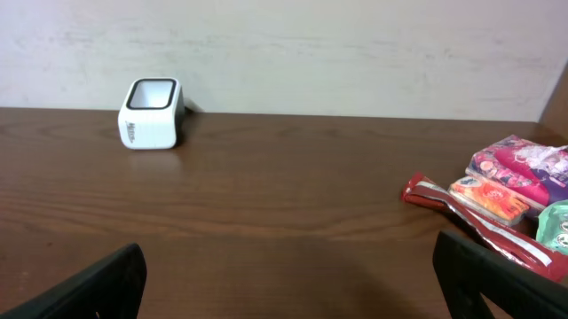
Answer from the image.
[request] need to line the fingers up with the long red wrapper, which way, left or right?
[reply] right
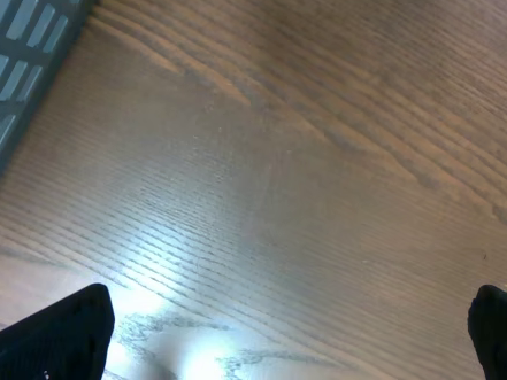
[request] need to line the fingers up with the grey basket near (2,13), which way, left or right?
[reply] left
